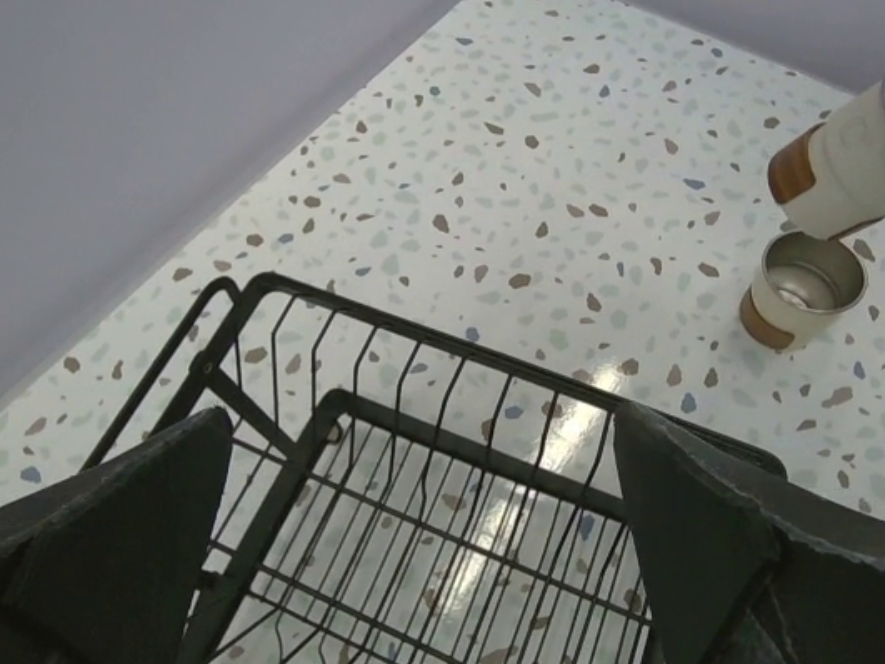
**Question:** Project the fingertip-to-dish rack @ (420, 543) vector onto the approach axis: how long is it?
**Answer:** 11.8 cm

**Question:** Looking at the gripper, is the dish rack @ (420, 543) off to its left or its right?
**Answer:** left

